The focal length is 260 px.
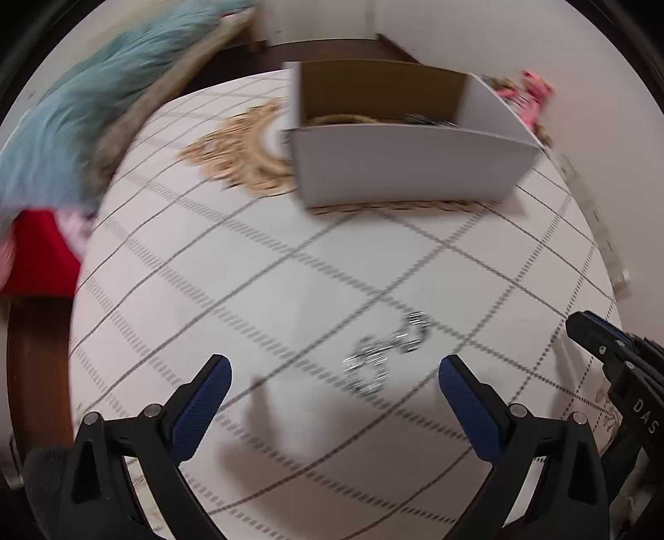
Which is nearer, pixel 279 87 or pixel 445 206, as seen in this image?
pixel 445 206

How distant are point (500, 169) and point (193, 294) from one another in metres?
0.236

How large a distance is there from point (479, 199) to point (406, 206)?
0.068 m

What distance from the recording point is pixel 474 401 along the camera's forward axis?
74 millimetres

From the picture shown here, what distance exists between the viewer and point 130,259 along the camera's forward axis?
166mm

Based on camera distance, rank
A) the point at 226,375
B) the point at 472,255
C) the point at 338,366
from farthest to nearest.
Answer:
the point at 472,255 → the point at 338,366 → the point at 226,375

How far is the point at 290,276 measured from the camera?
0.159 metres

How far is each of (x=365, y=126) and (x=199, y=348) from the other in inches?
6.35

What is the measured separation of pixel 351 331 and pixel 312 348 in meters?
0.025

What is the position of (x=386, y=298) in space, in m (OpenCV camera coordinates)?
(0.032, 0.010, 0.153)

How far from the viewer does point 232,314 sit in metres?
0.150

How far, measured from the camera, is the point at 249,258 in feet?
0.537

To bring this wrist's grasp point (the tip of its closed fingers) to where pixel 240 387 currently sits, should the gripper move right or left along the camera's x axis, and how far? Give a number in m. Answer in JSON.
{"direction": "left", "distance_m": 0.054}

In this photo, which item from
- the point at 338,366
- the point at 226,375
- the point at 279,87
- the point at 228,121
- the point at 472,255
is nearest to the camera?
the point at 226,375

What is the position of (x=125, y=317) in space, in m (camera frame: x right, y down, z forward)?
(-0.161, 0.028, 0.147)

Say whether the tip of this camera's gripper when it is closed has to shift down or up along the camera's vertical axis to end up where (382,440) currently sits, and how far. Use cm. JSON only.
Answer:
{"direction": "down", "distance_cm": 5.4}

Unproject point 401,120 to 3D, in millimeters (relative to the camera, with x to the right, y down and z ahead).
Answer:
(69, -167, 219)

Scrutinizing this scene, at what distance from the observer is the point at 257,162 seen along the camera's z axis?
0.654ft

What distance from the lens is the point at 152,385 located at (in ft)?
0.427

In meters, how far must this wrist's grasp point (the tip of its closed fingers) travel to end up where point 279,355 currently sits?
0.034

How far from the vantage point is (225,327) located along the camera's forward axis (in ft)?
0.480

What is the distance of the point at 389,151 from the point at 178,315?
0.559 feet

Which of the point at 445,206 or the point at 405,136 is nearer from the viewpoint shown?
the point at 405,136

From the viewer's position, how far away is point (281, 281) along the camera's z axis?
157 millimetres

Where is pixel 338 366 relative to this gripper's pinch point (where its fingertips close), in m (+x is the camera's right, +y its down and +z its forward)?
(0.003, 0.013, 0.008)

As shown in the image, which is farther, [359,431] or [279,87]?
[279,87]

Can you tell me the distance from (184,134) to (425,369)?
33.7cm
